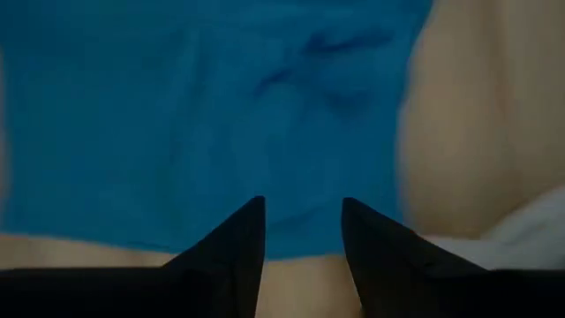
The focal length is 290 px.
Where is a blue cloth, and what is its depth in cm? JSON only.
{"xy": [192, 105], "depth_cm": 19.6}
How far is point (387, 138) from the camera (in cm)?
20.1
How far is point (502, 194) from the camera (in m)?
0.204
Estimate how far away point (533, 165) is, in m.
0.204
